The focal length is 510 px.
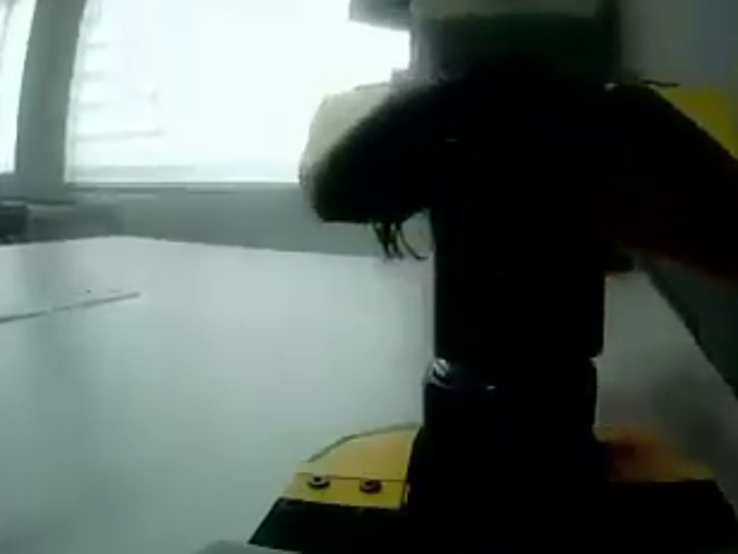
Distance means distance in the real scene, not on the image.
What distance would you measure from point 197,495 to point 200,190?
151.2cm

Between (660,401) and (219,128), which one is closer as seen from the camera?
(660,401)

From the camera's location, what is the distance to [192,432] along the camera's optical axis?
0.252m

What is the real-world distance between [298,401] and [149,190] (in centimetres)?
165.6

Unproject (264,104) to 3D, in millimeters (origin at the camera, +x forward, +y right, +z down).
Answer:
(1484, -336, -513)

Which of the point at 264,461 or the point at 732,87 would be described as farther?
the point at 732,87

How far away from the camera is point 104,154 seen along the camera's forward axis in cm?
184.5

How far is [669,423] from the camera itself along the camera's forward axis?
0.230m

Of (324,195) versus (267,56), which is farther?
(267,56)

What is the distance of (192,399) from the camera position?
0.297 metres

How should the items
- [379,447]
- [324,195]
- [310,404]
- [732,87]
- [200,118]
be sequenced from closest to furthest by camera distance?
1. [324,195]
2. [379,447]
3. [310,404]
4. [732,87]
5. [200,118]

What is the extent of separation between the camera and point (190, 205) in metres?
1.655

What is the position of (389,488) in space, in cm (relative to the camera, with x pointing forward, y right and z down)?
(9.0, 0.2, 4.0)

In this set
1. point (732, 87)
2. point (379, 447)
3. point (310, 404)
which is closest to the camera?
point (379, 447)

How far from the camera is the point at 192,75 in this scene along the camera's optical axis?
1599 millimetres

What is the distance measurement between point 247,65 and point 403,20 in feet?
2.563

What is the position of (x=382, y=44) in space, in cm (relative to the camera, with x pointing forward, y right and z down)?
(130.5, 1.7, -63.5)

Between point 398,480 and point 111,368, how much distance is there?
1.030ft

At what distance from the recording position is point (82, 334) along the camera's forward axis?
0.407 m

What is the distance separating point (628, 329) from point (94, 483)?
1.403 ft

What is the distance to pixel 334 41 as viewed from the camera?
136.4 centimetres

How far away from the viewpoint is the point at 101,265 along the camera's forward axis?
78.2cm

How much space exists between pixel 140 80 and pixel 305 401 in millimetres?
1838
